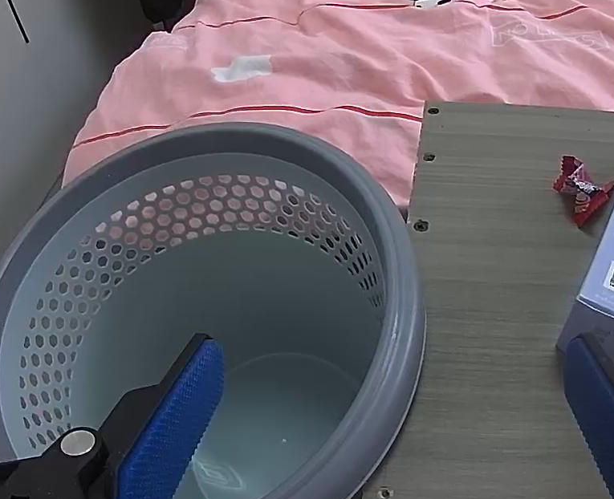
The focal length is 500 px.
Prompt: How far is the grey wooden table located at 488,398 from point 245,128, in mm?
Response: 213mm.

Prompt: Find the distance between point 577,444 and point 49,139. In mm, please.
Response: 1532mm.

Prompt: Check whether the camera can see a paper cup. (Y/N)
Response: N.

